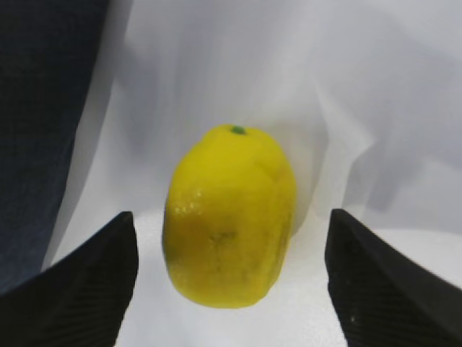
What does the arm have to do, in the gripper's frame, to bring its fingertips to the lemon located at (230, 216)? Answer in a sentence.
In the end effector's own frame, reaching the lemon located at (230, 216) takes a move of 0 mm right, 13 mm up and 8 mm back.
